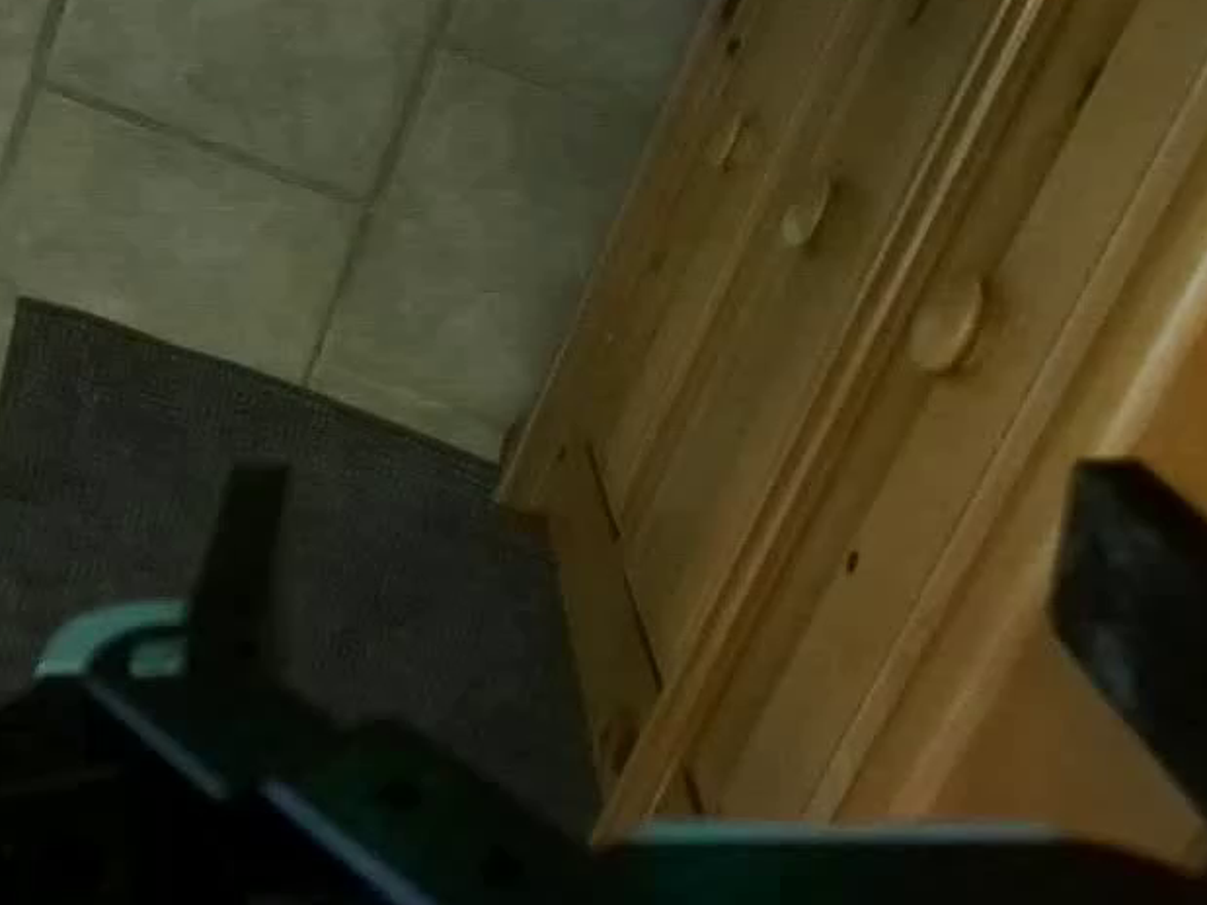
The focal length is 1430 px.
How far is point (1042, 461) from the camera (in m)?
0.467
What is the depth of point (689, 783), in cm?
68.8
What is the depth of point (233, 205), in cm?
122.7
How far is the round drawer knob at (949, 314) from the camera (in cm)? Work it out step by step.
Actual span ~ 4.0 cm
Endpoints: (927, 373), (964, 279)
Span in pixels = sqrt((964 - 927)**2 + (373 - 279)**2) = 101 px
Depth = focal length * actual span / span in pixels = 1430 * 4.0 / 101 = 56.6 cm
